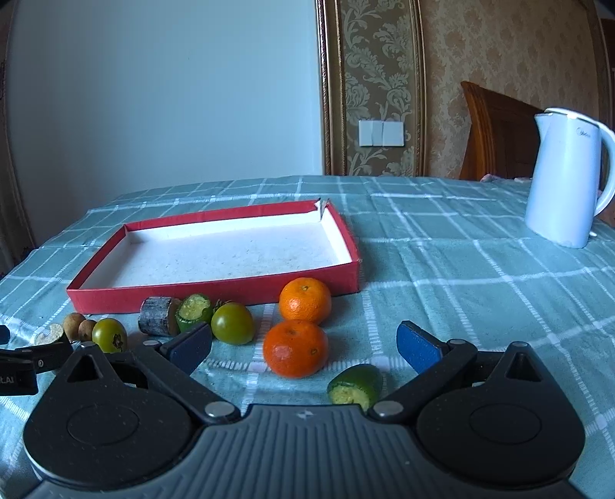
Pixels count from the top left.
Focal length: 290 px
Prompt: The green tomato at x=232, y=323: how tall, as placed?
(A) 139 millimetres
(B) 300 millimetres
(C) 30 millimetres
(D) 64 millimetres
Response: C

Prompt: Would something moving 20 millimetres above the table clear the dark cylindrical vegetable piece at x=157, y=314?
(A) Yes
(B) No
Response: B

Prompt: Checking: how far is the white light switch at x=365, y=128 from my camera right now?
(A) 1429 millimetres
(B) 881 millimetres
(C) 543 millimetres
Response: B

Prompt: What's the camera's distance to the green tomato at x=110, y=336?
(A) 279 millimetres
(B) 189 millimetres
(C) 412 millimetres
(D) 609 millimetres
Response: B

